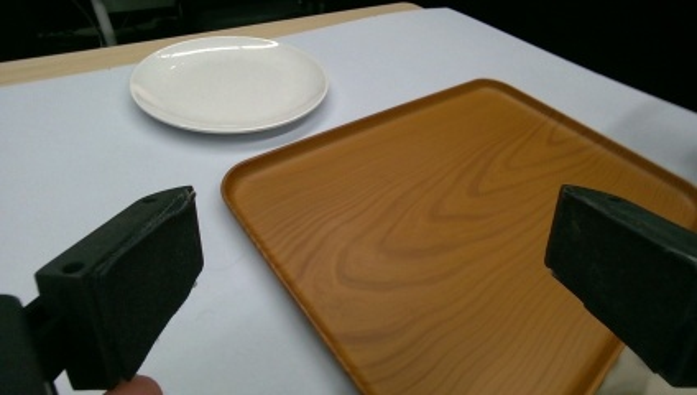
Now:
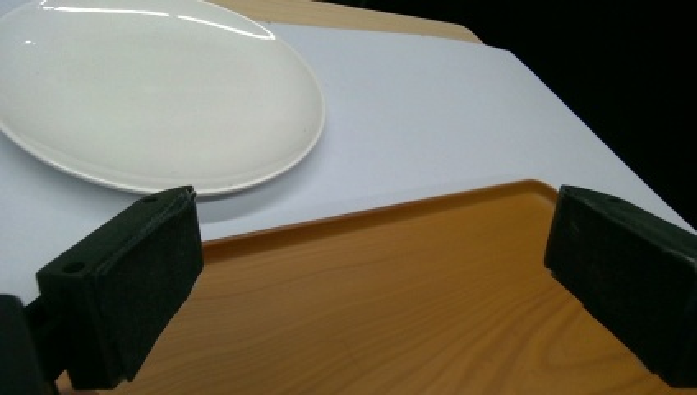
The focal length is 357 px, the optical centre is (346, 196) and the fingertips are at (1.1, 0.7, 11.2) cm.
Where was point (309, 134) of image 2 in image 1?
[320, 90]
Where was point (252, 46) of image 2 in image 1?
[268, 53]
